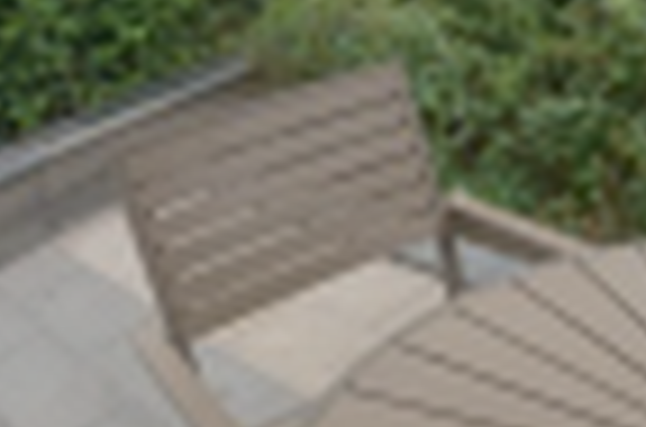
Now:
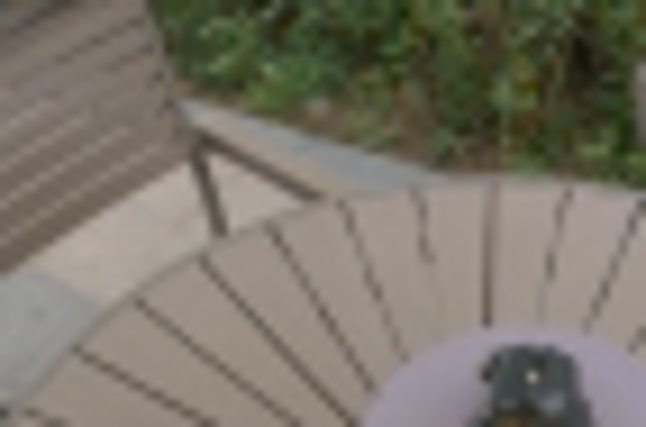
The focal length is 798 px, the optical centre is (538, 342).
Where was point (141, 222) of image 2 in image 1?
[327, 318]
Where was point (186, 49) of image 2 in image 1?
hidden
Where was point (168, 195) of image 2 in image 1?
[364, 292]
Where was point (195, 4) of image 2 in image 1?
hidden
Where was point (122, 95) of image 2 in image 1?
[380, 160]
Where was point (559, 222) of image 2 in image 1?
out of view
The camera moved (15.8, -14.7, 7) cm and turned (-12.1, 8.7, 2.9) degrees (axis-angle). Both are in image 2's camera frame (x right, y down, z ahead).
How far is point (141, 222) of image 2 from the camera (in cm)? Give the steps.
In image 1: (327, 318)
Lens distortion: too large to triangulate
Estimated depth ≈ 197.3 cm
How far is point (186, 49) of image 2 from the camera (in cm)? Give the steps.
In image 1: hidden, so can't triangulate
Estimated depth ≈ 231.3 cm
